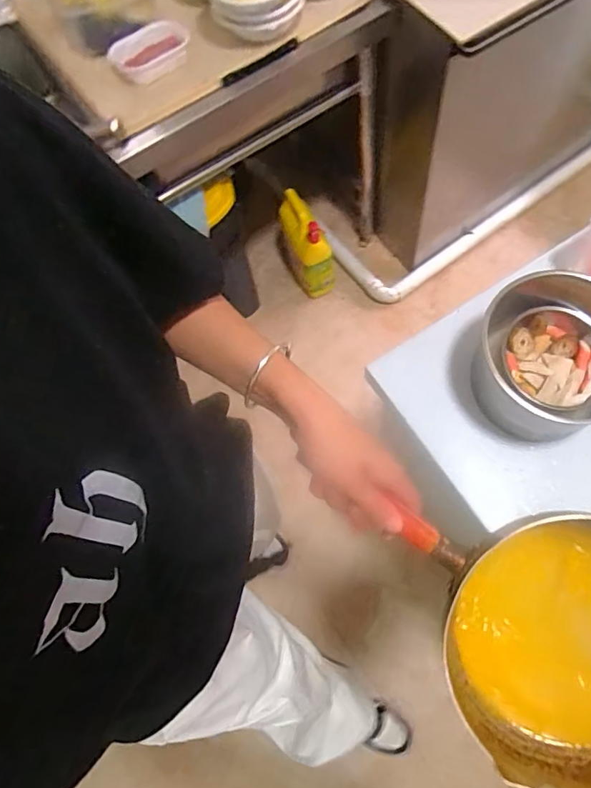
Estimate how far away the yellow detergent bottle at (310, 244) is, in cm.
152.4
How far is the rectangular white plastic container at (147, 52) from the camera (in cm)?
92.8
